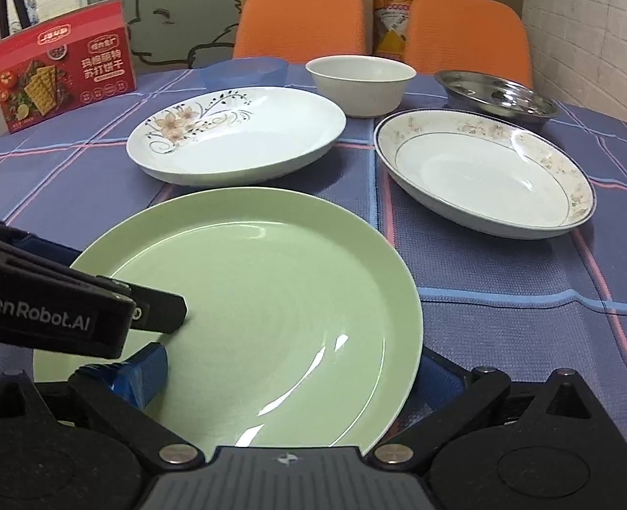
[INFO] the spot at (x=463, y=188) vs the spot at (x=197, y=278) nearer: The spot at (x=197, y=278)
[INFO] the spot at (x=1, y=162) vs the green plate located at (x=261, y=301) nearer: The green plate located at (x=261, y=301)
[INFO] the desk located at (x=537, y=311) vs the floral plate located at (x=241, y=133) nearer: The desk
[INFO] the spot at (x=476, y=200) vs the spot at (x=362, y=84) nearer: The spot at (x=476, y=200)
